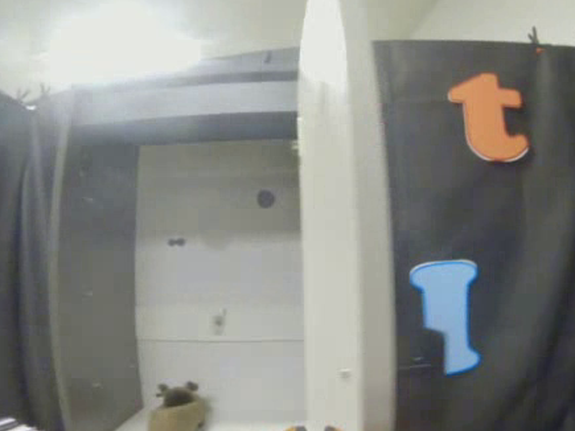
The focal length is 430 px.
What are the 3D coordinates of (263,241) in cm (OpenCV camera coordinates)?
(-4.7, 5.7, 84.6)

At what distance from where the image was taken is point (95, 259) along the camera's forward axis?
2.134 feet

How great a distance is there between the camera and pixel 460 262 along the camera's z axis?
2.701 ft

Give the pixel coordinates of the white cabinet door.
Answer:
(337,188)

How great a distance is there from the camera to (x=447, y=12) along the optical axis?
5.146 feet

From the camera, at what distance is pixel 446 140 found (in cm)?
84.8

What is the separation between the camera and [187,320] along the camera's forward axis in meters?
0.82

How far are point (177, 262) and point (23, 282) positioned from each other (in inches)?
21.67

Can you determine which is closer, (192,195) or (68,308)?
(68,308)

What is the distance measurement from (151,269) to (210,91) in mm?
461

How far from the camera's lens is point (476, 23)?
4.398 feet

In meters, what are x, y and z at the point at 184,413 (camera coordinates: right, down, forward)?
(-0.162, 0.337, 0.579)

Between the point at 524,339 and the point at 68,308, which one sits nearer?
the point at 68,308

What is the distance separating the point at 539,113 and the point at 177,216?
80.0 centimetres

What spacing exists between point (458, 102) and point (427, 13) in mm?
1278

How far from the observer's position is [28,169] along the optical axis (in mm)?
1135

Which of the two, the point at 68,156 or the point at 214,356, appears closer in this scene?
the point at 68,156

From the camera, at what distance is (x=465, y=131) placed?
0.83 meters
